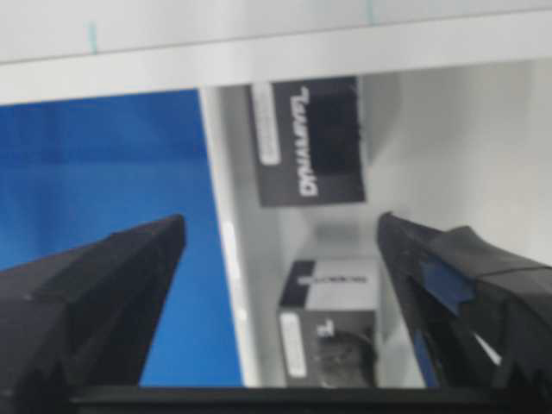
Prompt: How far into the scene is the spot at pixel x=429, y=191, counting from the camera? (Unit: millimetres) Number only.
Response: 286

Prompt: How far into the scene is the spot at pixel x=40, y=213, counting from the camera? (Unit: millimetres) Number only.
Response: 330

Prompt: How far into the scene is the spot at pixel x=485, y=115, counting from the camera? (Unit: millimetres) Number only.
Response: 268

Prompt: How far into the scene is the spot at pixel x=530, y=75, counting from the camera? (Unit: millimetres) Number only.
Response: 258

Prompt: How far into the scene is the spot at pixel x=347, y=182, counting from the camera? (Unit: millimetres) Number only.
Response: 236

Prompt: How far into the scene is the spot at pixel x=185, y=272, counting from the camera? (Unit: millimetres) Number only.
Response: 328

